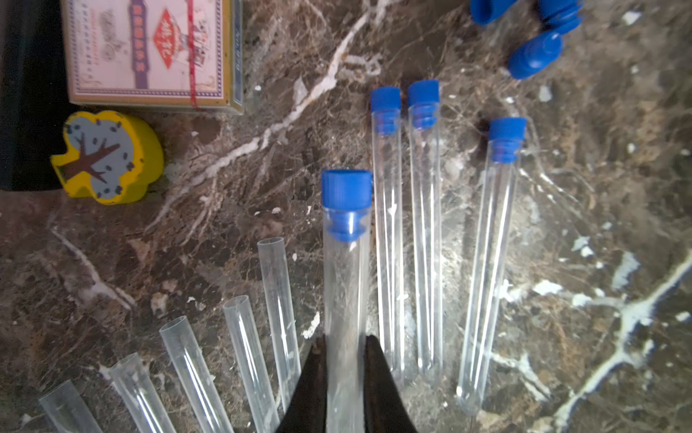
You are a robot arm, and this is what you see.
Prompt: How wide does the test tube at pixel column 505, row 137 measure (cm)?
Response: 1.8 centimeters

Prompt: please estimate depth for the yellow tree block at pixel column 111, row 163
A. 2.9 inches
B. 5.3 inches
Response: B. 5.3 inches

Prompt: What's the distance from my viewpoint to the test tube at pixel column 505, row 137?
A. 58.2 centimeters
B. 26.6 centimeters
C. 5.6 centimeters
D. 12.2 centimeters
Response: D. 12.2 centimeters

